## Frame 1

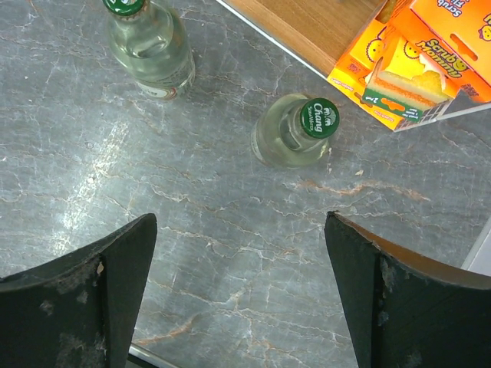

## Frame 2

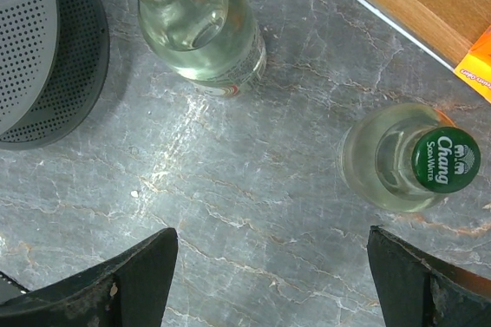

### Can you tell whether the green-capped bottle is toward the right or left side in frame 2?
right

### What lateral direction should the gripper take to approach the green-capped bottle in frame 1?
left

